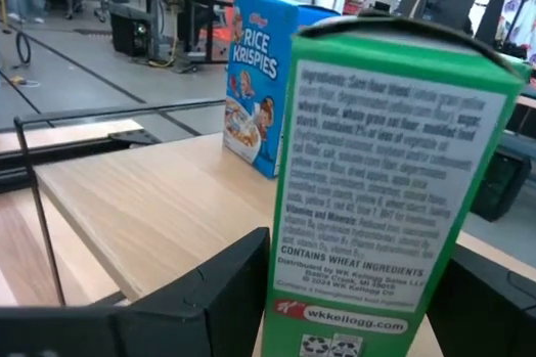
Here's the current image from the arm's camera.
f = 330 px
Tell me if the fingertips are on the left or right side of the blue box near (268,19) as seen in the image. Right.
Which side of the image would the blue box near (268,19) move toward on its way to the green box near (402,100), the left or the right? Right.
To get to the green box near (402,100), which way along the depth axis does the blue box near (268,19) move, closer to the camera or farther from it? Closer.
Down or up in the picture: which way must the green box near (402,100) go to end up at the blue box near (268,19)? Up.
